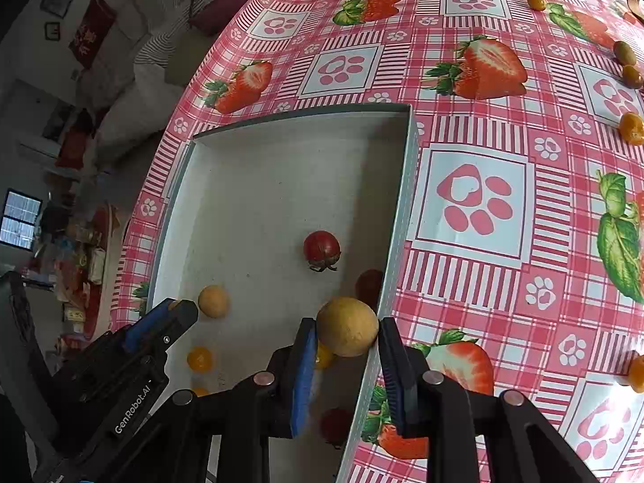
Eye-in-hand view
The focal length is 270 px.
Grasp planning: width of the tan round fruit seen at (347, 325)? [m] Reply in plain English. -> 0.03 m, roughly.
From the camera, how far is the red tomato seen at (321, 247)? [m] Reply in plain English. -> Somewhere near 0.16 m.
